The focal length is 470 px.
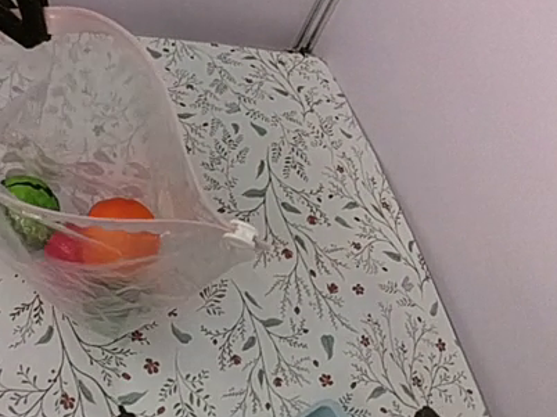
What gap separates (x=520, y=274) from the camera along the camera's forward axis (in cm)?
55.9

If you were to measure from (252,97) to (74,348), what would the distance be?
0.498m

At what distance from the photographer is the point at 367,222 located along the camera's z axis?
0.701m

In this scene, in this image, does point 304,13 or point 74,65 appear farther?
point 304,13

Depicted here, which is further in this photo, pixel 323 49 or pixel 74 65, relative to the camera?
pixel 323 49

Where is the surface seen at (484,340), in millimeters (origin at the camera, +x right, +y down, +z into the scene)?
(292, 188, 611)

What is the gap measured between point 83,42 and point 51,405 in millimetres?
343

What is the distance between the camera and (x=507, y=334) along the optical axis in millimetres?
574

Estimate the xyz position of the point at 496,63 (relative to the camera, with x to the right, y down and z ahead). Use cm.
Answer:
(29.6, -19.4, 57.2)

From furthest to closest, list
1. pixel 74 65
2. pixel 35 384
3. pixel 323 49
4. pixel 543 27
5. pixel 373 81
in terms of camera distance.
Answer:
1. pixel 323 49
2. pixel 373 81
3. pixel 543 27
4. pixel 35 384
5. pixel 74 65

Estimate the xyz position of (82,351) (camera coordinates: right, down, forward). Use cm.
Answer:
(-19.9, 14.7, 43.9)

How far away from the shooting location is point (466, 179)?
0.637 meters

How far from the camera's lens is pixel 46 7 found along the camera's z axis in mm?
214

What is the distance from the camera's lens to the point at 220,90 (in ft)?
2.475

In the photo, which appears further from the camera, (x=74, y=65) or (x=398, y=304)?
(x=398, y=304)

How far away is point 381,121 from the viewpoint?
2.597 feet

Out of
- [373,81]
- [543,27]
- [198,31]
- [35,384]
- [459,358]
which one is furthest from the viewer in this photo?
[198,31]

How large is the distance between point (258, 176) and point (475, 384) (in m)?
0.441

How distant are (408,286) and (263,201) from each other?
239 mm

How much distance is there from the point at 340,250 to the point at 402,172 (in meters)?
0.194

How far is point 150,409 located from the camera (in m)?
0.433

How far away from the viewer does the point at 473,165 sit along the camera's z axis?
0.625 meters

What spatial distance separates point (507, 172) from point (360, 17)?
0.420 m
